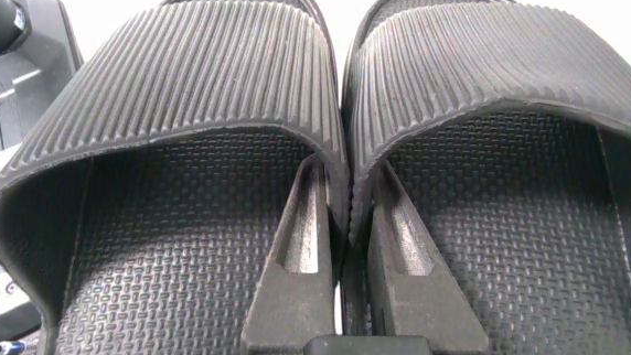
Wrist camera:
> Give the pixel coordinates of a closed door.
I can't see the closed door here.
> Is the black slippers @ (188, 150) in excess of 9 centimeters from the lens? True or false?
True.
